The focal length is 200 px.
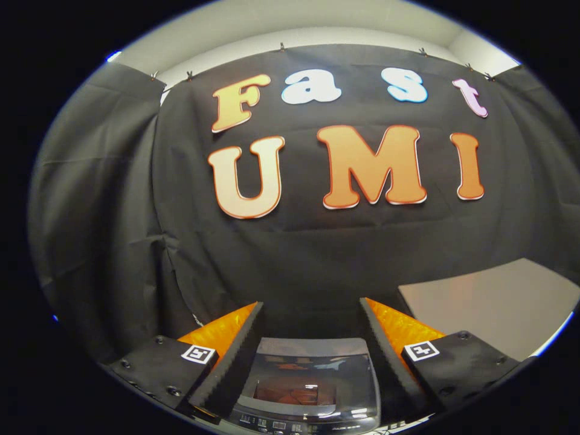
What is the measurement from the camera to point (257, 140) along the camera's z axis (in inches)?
27.48

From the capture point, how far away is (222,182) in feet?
2.398

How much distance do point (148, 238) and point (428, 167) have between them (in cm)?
113.1

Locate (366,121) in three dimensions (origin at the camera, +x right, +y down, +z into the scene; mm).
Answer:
(265, -409, 605)

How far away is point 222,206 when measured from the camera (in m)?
0.738

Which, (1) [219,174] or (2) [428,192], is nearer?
(2) [428,192]

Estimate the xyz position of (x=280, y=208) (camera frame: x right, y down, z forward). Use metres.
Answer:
(-0.033, -0.035, 0.689)

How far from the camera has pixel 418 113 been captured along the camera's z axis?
0.554 m

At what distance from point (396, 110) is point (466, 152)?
1.138 ft

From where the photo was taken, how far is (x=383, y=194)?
0.600 m

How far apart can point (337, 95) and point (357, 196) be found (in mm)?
487

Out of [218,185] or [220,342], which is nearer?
[220,342]

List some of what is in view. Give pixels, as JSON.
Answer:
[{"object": "washer", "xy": [307, 386]}, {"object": "booth wall", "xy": [102, 211]}, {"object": "pale tabletop", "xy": [501, 302]}]

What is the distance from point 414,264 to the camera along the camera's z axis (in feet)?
1.935

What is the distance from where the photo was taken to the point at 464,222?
0.534 meters

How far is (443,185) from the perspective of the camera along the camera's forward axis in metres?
0.550

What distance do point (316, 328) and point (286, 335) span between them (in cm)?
15.9

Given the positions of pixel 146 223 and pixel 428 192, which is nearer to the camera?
pixel 428 192
